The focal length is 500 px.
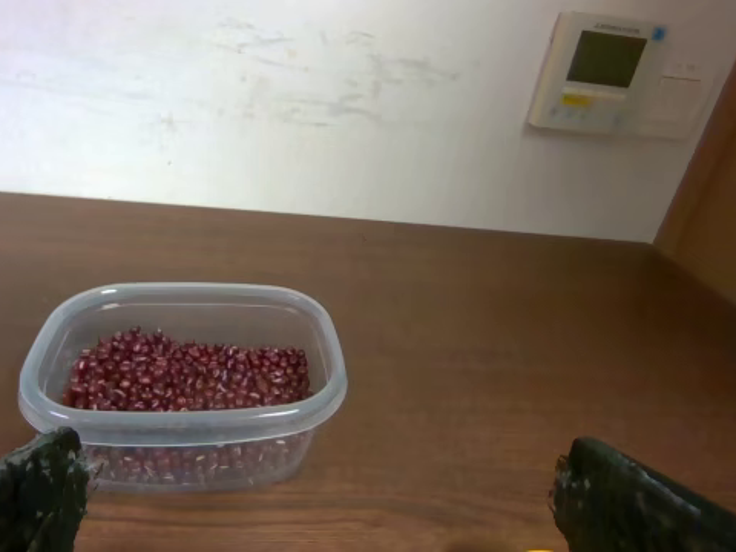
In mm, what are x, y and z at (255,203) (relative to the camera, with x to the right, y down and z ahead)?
(-138, -89, 601)

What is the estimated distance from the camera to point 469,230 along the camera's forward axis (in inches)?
26.07

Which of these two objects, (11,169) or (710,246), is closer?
(11,169)

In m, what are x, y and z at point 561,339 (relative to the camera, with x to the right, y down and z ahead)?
(0.177, 0.058, 0.471)

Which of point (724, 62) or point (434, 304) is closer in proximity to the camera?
point (434, 304)

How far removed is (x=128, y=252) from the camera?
0.471 m

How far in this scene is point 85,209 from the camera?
0.537m

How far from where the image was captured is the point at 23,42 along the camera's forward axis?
18.59 inches

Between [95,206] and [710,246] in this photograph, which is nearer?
[95,206]

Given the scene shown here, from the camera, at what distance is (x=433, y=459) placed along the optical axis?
0.320 metres

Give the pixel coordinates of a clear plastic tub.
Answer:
(330, 397)

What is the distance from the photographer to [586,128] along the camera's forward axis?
2.046 feet

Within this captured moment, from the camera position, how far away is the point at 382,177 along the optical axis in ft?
2.012

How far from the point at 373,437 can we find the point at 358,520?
0.201 ft

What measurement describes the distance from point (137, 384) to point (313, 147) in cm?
37.9

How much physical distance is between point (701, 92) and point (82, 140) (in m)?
0.730

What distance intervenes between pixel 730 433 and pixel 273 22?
54.5cm

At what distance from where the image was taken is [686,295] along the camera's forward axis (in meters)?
0.603
